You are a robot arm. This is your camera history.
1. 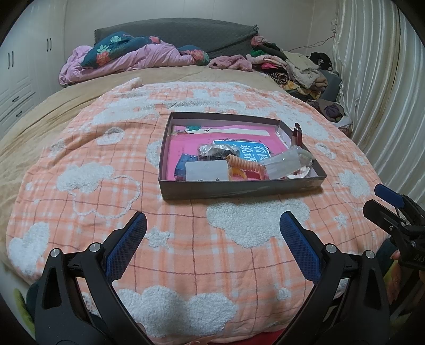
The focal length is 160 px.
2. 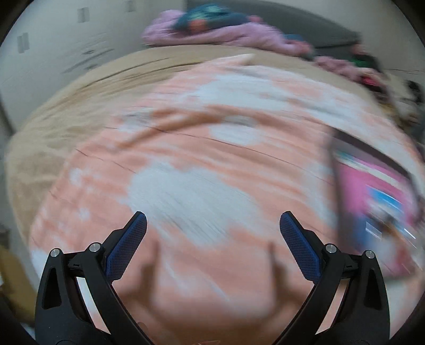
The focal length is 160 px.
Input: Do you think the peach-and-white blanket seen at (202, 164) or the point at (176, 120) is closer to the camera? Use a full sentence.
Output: Measured from the camera, the closer of the peach-and-white blanket seen at (202, 164) and the point at (176, 120) is the peach-and-white blanket seen at (202, 164).
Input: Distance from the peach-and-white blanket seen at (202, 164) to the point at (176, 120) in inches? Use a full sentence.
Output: The point at (176, 120) and the peach-and-white blanket seen at (202, 164) sit about 3.4 inches from each other.
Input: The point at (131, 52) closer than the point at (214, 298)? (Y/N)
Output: N
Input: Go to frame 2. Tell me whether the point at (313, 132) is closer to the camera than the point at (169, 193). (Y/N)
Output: N
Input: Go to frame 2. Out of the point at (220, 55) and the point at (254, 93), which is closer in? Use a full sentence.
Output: Checking the point at (220, 55) against the point at (254, 93), the one with less depth is the point at (254, 93).
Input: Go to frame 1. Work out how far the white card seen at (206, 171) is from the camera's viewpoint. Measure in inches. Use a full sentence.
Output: Measured from the camera, the white card seen at (206, 171) is 9.5 inches away.
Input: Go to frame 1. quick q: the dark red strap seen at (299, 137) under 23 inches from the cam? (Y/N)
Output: Y
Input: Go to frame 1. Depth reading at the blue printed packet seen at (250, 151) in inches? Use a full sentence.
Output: The photo places the blue printed packet seen at (250, 151) at a depth of 13.5 inches.
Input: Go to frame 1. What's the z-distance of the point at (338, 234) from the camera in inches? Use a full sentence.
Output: Along the camera's viewing axis, the point at (338, 234) is 8.3 inches out.
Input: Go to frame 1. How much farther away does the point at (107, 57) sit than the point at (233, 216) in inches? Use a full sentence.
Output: The offset in depth of the point at (107, 57) relative to the point at (233, 216) is 27.7 inches.
